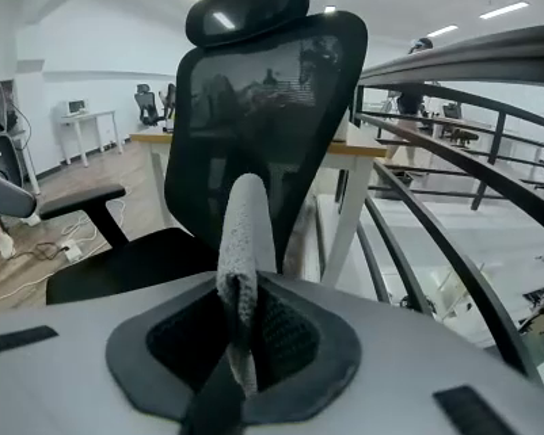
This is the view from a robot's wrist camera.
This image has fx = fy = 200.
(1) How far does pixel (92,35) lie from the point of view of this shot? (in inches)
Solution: About 64.6 inches from the camera.
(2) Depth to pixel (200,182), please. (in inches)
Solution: Estimated at 18.6 inches.
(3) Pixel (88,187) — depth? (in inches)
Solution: About 66.7 inches from the camera.
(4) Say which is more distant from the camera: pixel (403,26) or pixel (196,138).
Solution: Pixel (403,26) is further.
